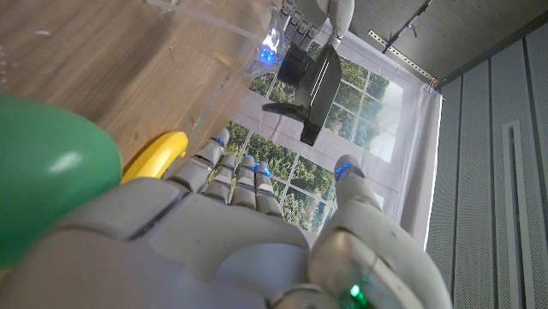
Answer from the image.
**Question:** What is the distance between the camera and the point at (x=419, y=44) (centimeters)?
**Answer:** 170.2

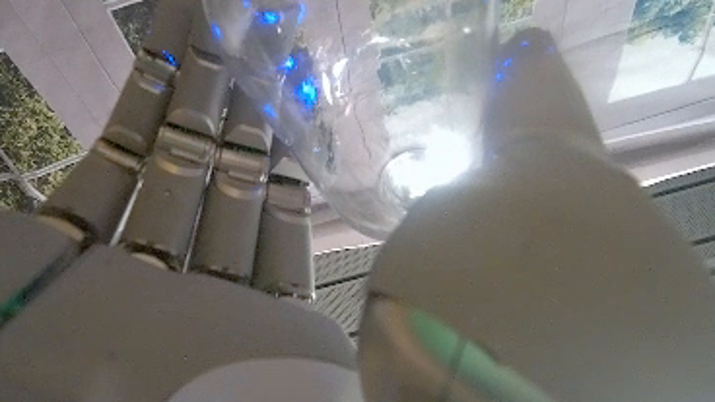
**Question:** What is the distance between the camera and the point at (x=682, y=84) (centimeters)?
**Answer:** 81.2

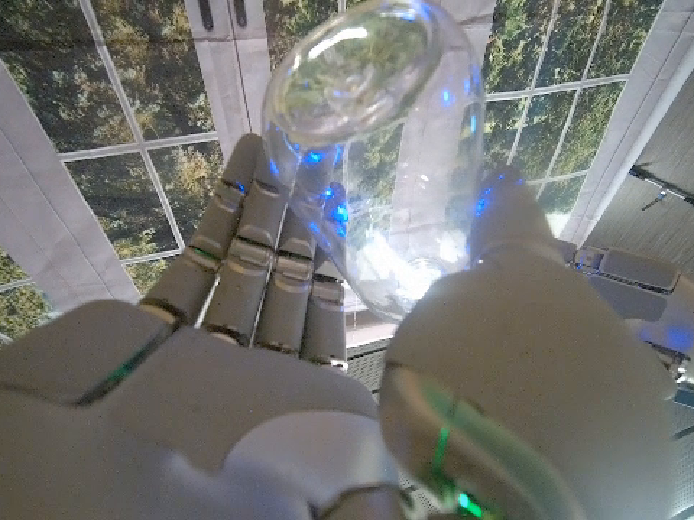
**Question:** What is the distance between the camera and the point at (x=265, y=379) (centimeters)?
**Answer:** 6.4

